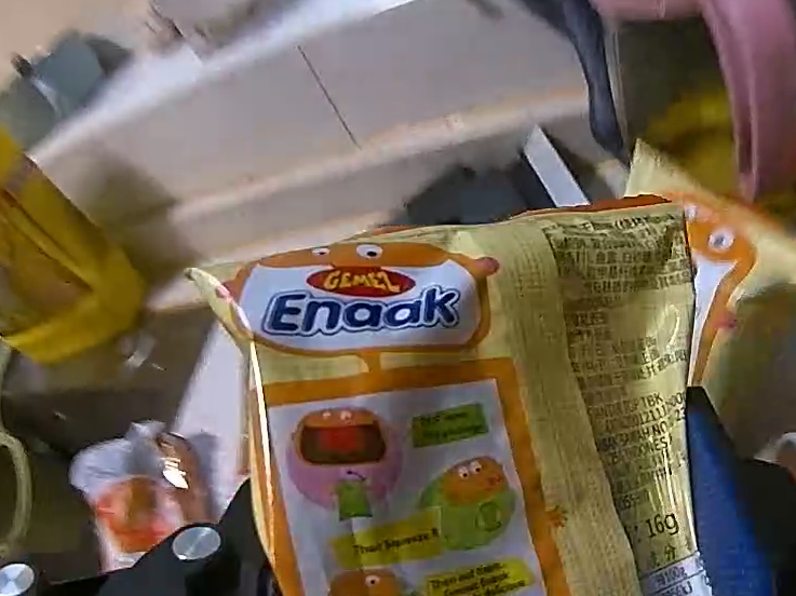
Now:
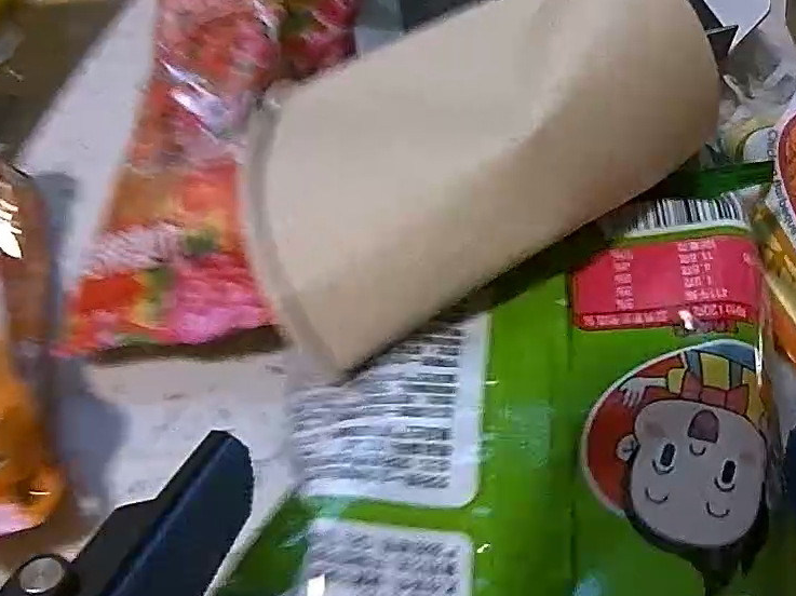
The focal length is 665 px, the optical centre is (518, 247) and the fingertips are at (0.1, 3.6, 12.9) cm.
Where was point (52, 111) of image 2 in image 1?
[189, 392]
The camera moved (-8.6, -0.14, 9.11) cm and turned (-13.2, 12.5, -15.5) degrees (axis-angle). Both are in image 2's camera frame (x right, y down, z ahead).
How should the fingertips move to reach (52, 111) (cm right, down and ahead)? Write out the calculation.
In image 1: (189, 392)
Lens distortion: too large to triangulate
Depth by eye ≈ 19.6 cm
Right of the camera ≈ -17.1 cm
Down from the camera ≈ -5.0 cm
From the fingertips = (right, down, depth) − fingertips = (-17.1, -5.0, 19.6) − (0.1, 3.6, 12.9) = (-17.2, -8.6, 6.7) cm
Would closing now pinch that exact spot? no
